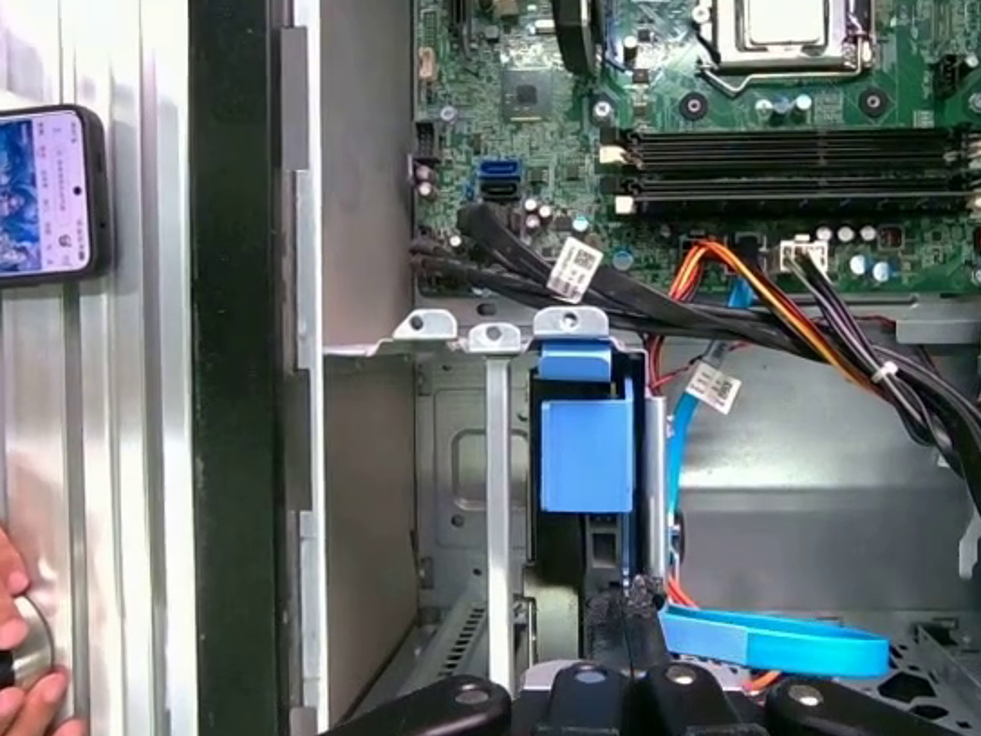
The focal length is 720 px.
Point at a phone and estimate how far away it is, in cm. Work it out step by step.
Position in the image: (47, 192)
Edge pixels: (56, 105), (56, 281)
Apparent size = 281 − 105 = 176 px
Real size ≈ 8.0 cm
Distance from the camera = focal length × real size / apparent size = 720 × 8.0 / 176 = 32.7 cm
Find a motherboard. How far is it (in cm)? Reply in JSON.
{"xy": [723, 120], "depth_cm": 30.1}
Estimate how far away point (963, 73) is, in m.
0.294
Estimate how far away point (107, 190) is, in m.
0.333
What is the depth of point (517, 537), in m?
0.173
